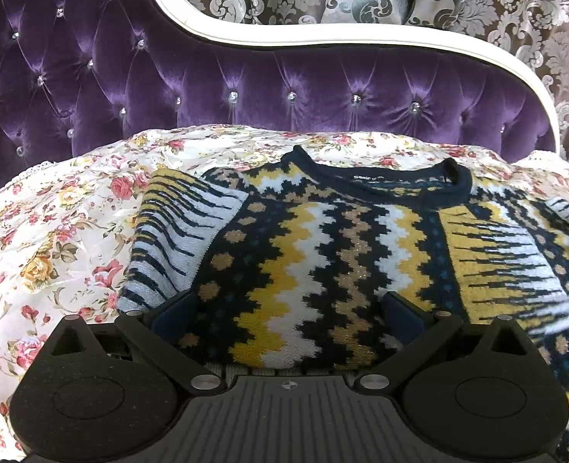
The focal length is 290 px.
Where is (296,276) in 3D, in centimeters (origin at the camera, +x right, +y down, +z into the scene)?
(0.6, 2.1, 13.2)

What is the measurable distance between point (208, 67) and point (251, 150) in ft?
0.627

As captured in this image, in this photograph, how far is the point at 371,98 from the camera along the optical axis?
0.367 m

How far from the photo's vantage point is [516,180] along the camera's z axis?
0.926ft

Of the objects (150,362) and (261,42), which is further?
(261,42)

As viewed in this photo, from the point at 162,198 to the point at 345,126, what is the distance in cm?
30.7

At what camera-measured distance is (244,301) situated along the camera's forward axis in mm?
121

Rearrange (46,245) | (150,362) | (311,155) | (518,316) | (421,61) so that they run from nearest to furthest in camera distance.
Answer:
(150,362), (518,316), (46,245), (311,155), (421,61)

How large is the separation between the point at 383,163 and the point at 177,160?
0.714ft

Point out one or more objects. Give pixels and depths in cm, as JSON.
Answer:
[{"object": "purple tufted headboard", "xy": [254, 92], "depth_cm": 38.6}, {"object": "floral bedspread", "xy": [62, 222], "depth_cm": 16.2}, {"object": "knitted sweater", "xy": [331, 253], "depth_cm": 14.5}]

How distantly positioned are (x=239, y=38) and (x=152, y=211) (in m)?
0.354

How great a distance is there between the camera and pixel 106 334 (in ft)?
0.257

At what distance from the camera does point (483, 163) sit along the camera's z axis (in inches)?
12.83

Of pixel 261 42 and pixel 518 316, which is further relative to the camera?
pixel 261 42

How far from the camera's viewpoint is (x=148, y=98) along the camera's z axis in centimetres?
37.1

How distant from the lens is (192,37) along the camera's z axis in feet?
1.161

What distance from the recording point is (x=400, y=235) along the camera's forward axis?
0.159m

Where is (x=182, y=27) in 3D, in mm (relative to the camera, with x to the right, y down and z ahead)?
(-163, -323, 348)
